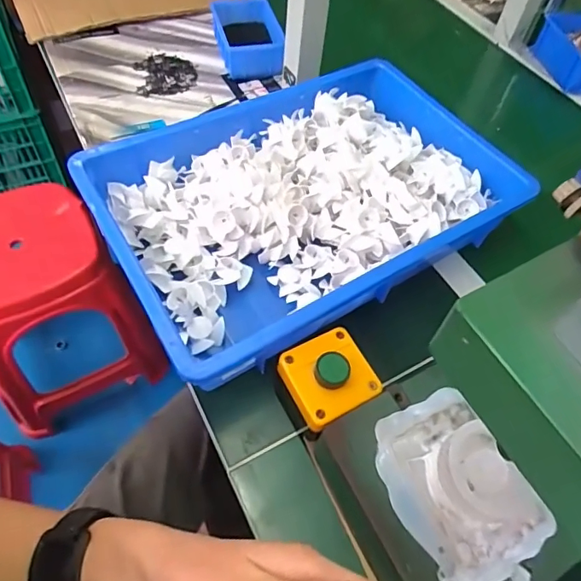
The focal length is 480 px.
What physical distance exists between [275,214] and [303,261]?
0.195 feet

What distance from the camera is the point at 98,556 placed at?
294 millimetres

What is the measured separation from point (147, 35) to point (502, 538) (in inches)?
32.30

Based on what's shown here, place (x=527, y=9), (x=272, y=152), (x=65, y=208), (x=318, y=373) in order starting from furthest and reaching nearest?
(x=65, y=208) > (x=527, y=9) > (x=272, y=152) > (x=318, y=373)

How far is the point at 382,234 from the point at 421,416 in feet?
0.660

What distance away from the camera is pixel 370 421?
39.5 centimetres

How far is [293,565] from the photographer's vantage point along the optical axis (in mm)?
261

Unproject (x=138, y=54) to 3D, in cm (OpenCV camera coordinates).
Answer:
(-23.7, -37.1, 73.1)

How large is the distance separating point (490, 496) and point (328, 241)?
0.297 meters

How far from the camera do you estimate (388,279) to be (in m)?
0.441

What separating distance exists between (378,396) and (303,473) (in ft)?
0.312

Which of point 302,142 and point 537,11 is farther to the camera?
point 537,11

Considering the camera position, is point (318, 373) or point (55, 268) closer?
point (318, 373)

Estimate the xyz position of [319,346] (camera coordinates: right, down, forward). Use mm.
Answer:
(25, 47, 415)

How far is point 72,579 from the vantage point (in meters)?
0.295

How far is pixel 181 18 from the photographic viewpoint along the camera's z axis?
0.769 metres

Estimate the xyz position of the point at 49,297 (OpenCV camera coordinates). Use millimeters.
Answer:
(-427, 10, 857)

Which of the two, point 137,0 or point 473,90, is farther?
point 473,90

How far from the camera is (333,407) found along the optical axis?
1.278 feet

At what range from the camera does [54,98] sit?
1160mm

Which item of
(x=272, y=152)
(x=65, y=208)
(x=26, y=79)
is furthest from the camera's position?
(x=26, y=79)

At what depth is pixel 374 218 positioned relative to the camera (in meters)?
0.506

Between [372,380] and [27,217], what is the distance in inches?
31.45
